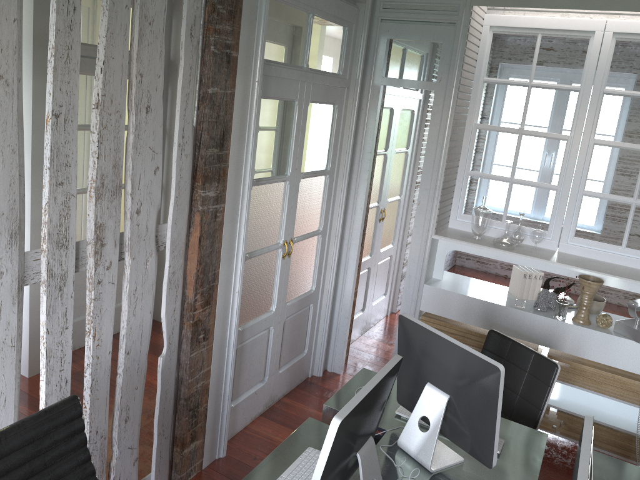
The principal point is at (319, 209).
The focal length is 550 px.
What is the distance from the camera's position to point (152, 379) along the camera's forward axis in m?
3.76

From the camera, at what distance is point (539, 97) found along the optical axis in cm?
359

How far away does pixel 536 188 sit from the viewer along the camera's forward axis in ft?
12.0

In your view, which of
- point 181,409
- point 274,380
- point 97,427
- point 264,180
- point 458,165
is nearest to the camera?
point 97,427

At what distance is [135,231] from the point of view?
2.24 metres

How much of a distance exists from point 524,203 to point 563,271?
1.69ft

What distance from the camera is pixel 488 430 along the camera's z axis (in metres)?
1.92

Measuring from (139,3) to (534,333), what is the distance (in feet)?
9.47

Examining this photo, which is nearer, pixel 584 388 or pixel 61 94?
pixel 61 94

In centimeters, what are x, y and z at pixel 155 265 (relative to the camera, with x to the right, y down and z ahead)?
(-71, 24, 238)

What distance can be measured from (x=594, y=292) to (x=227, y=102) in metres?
2.42

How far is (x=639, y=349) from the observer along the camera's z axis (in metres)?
3.18

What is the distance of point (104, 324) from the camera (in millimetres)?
2186

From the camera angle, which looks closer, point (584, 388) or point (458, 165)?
point (584, 388)

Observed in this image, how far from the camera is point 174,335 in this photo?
259 cm

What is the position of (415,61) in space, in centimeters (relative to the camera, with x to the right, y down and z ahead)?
(63, -97, 363)

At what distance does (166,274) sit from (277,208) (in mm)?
917

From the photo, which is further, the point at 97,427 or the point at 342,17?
the point at 342,17

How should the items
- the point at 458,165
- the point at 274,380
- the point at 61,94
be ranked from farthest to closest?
the point at 458,165
the point at 274,380
the point at 61,94

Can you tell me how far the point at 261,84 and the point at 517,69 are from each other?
6.15 ft

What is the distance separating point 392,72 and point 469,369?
2318 mm

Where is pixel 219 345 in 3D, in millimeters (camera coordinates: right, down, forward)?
(-518, 707, 2859)

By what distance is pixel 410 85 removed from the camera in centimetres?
362
